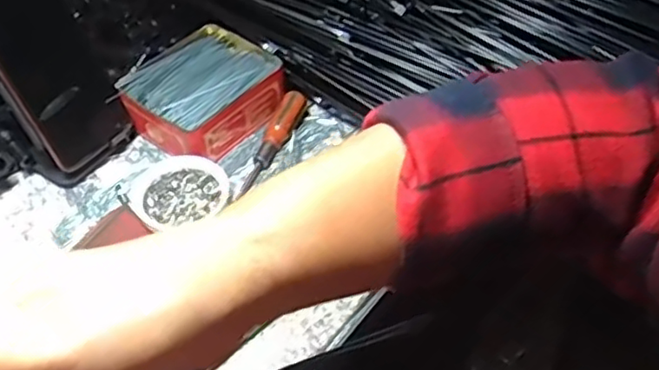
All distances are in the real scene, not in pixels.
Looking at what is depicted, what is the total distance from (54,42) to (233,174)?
7.07 inches

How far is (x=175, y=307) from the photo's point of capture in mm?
208

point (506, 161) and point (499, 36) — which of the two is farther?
point (499, 36)

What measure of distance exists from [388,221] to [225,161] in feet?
1.15

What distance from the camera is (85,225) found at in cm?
52.8

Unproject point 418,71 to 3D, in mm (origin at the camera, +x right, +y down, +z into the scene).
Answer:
(76, -96, 560)

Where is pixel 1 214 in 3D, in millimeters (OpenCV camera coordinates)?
(-269, 25, 537)

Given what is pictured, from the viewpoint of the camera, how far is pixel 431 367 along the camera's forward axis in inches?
39.88

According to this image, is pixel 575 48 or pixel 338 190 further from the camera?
pixel 575 48

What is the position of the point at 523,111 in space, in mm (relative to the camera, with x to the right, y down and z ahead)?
(79, -30, 270)

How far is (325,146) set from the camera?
1.935 feet

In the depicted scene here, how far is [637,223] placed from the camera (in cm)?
28.3

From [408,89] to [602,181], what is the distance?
1.008ft

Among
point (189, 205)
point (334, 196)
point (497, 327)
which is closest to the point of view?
point (334, 196)

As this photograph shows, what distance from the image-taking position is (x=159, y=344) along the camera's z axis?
20.2 centimetres

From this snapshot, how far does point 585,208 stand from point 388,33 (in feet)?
1.10

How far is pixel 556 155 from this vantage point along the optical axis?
26.6 cm

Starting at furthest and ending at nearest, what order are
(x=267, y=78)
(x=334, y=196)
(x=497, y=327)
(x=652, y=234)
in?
1. (x=497, y=327)
2. (x=267, y=78)
3. (x=652, y=234)
4. (x=334, y=196)

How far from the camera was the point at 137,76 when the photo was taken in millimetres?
583

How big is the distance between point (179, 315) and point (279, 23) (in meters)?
0.43

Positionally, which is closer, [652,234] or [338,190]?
[338,190]

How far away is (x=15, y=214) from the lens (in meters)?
0.54
